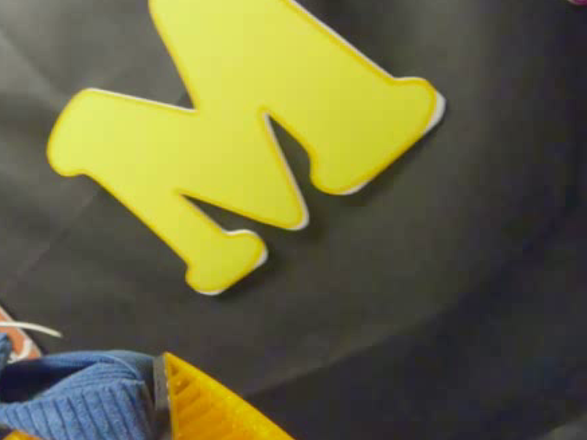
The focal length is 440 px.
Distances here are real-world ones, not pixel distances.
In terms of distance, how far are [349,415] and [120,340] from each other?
36.0 cm

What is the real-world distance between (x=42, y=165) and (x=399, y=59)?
1.482ft

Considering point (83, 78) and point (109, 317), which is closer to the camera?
point (83, 78)

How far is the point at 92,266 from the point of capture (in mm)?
526

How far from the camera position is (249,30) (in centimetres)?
37.4

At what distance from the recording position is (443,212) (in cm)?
42.7

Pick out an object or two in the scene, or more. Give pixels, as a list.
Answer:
- blue garment [69, 409]

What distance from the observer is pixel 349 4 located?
0.358 m

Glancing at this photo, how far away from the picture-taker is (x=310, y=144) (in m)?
0.415

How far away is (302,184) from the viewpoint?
43.4 centimetres

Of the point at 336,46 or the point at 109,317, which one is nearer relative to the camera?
the point at 336,46

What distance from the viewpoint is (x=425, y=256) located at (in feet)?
1.472

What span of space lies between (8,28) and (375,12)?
0.452m

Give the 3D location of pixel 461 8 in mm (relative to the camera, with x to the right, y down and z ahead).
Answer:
(182, -213, 346)

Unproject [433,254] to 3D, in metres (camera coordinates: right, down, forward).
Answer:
(0.153, 0.042, 0.445)

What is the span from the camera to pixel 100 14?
39.3 cm

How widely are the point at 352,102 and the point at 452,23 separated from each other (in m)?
0.138
